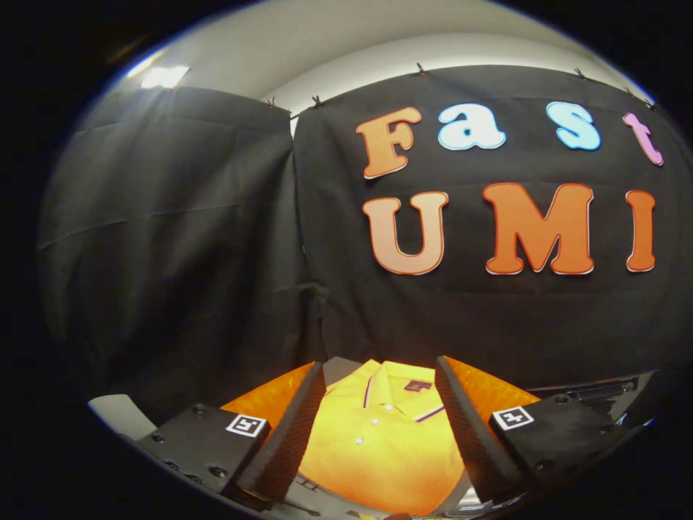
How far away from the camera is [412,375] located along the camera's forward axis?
0.42 metres

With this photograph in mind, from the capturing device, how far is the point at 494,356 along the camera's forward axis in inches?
25.16

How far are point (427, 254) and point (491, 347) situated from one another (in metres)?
0.45

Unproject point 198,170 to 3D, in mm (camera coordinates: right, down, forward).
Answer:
(-507, -337, 601)

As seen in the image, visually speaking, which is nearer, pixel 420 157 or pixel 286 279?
pixel 420 157

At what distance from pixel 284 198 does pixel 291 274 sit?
1.158 ft

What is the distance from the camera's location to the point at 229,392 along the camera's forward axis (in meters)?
0.66

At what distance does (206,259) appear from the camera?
0.65 meters

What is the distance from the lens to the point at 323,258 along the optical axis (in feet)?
3.16

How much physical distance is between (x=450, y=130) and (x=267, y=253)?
2.788 ft

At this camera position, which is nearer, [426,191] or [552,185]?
[552,185]

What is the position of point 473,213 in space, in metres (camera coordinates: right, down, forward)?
(0.393, -0.172, 0.640)

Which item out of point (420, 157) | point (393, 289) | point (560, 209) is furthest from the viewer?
point (393, 289)

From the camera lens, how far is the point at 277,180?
87.3 cm

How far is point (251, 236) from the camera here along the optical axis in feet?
2.59

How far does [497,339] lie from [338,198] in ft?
2.83

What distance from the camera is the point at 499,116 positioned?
517 mm

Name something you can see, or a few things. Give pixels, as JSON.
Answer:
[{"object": "yellow polo shirt", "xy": [382, 440]}]
